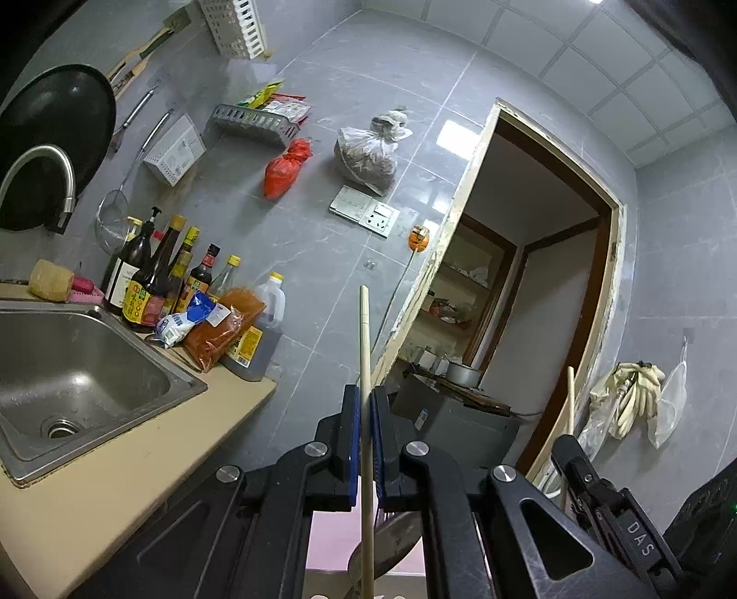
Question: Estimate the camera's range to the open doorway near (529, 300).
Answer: 1.630 m from the camera.

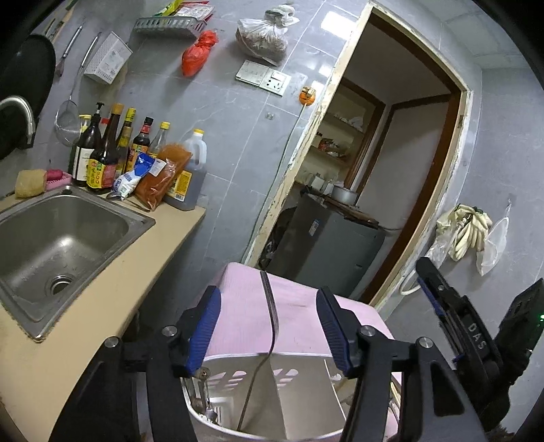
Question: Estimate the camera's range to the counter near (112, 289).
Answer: 0.243 m from the camera.

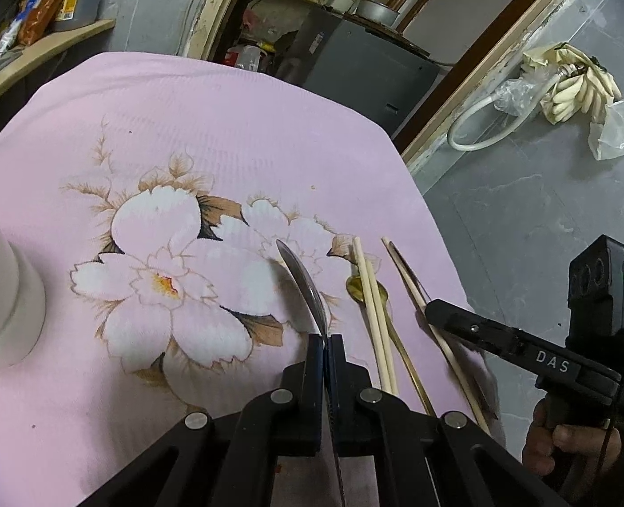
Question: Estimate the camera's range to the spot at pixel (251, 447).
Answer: 0.054 m from the camera.

